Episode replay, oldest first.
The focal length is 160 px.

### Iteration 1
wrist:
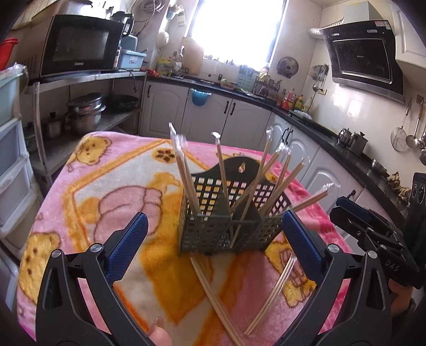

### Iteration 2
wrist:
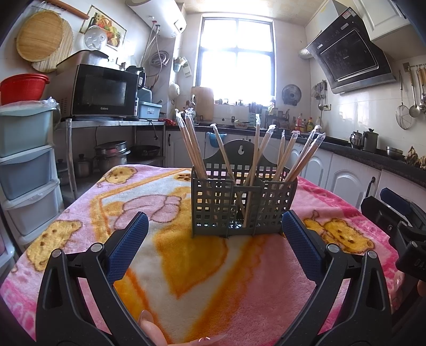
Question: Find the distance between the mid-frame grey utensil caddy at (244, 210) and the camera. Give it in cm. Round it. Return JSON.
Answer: {"value_cm": 27}

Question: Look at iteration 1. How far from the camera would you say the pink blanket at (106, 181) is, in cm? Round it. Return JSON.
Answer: {"value_cm": 34}

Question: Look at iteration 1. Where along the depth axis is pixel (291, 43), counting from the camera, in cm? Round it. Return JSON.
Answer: {"value_cm": 149}

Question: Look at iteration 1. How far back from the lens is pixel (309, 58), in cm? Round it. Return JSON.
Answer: {"value_cm": 156}

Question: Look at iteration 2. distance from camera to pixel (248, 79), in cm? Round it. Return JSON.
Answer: {"value_cm": 203}

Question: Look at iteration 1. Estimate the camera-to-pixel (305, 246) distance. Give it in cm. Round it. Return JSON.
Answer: {"value_cm": 7}

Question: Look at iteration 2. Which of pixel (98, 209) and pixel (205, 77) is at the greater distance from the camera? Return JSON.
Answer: {"value": "pixel (205, 77)"}

